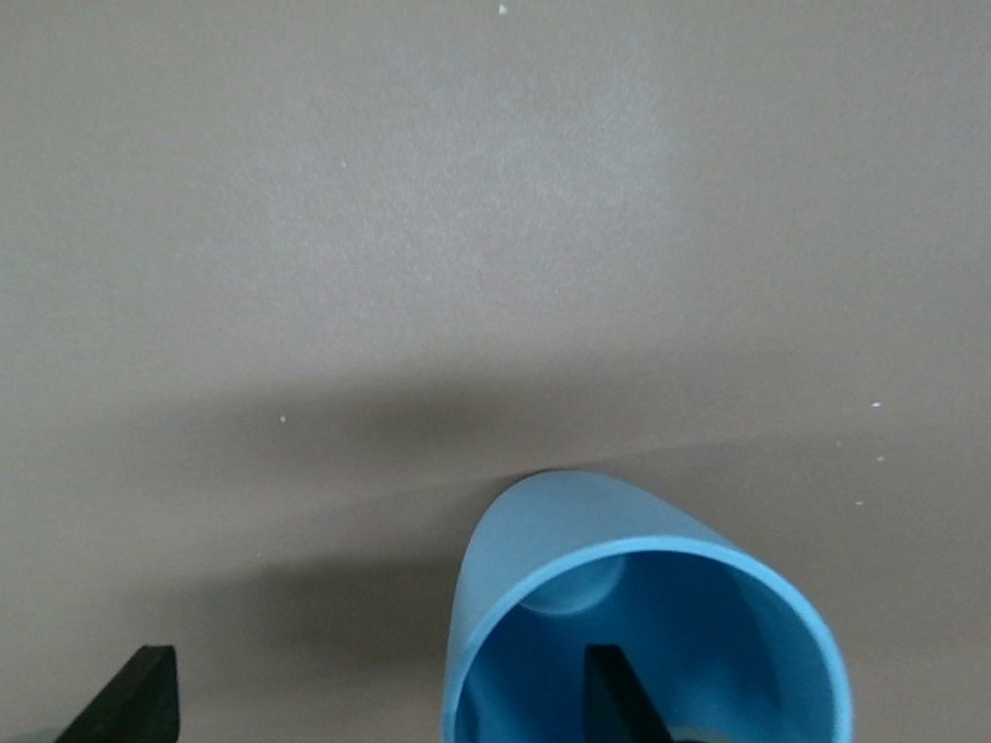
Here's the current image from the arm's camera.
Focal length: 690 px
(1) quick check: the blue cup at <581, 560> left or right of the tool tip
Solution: right
